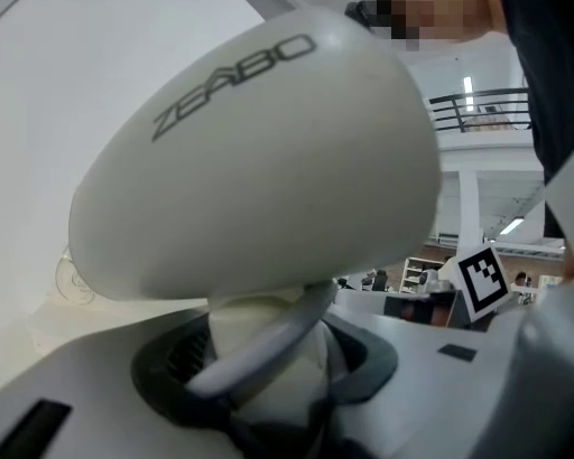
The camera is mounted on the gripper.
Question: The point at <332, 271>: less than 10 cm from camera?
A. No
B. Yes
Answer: B

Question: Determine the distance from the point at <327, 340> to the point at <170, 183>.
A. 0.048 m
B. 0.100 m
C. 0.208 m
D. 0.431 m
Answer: B

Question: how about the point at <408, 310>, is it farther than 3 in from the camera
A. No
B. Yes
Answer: B

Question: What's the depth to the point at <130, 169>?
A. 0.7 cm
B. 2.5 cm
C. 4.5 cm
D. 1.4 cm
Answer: C

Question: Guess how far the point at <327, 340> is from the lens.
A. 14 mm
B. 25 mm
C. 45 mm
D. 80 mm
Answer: D

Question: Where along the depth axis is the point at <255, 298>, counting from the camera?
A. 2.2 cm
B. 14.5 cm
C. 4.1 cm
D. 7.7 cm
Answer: D

